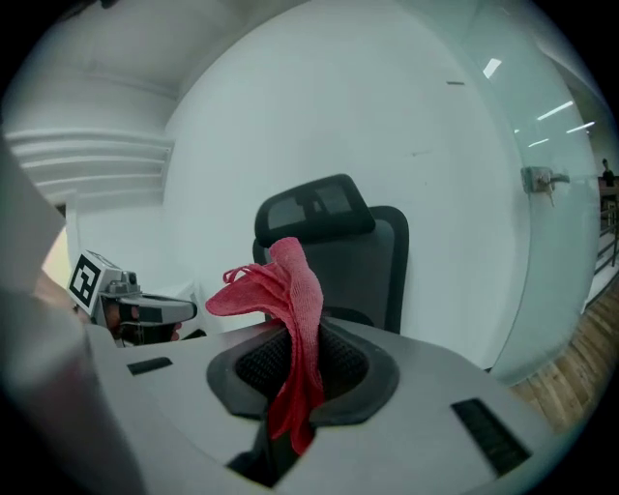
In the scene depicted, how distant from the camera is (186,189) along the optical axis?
0.906 m

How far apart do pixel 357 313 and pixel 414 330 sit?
0.297 meters

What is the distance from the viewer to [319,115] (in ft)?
1.507

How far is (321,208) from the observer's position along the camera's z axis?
0.402 meters

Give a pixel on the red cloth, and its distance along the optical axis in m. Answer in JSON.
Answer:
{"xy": [288, 324], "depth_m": 0.088}

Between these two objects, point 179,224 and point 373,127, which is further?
point 179,224

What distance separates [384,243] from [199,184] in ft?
3.692

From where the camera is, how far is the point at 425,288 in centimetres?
42.0

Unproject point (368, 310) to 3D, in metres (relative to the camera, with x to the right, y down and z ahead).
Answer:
(0.171, 0.190, 0.384)

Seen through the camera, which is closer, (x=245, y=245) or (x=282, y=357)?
(x=282, y=357)

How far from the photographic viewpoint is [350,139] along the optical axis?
441 mm

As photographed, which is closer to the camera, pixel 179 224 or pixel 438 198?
pixel 438 198

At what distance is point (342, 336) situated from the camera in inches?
2.85

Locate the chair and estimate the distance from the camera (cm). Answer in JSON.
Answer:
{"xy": [363, 256], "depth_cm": 40.0}

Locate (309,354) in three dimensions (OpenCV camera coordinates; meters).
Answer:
(0.000, 0.073, 0.084)

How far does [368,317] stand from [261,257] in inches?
16.90

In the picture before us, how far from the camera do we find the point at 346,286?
1.357ft

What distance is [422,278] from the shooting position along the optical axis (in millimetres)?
423

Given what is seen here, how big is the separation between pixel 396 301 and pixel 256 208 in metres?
0.657
